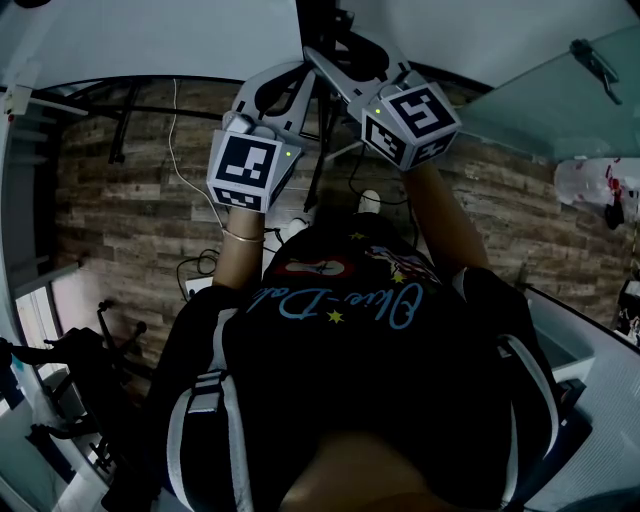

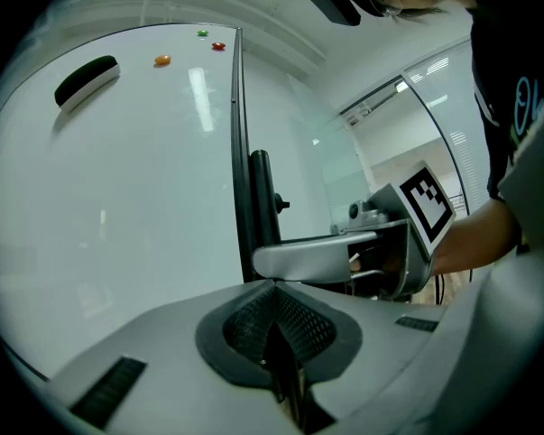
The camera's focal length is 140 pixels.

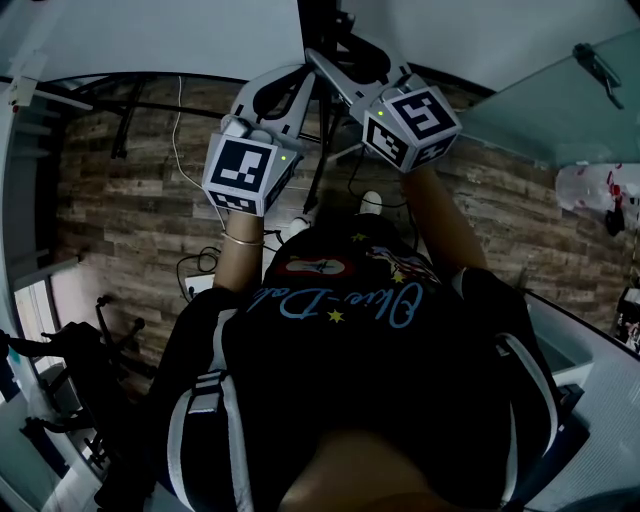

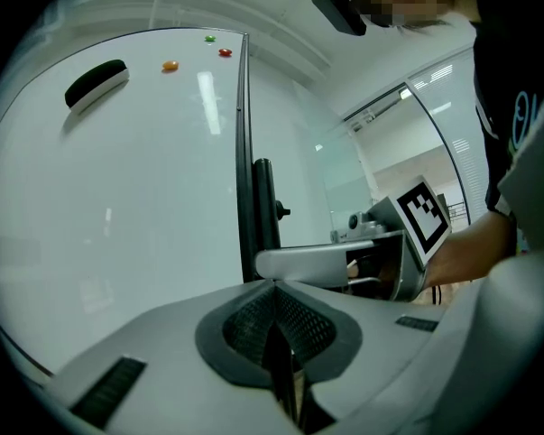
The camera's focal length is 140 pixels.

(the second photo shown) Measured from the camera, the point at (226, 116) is 40.8 cm away.
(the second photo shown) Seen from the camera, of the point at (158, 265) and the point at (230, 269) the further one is the point at (230, 269).
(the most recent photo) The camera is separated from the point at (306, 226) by 95.3 cm.
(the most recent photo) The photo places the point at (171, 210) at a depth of 50.9 cm.
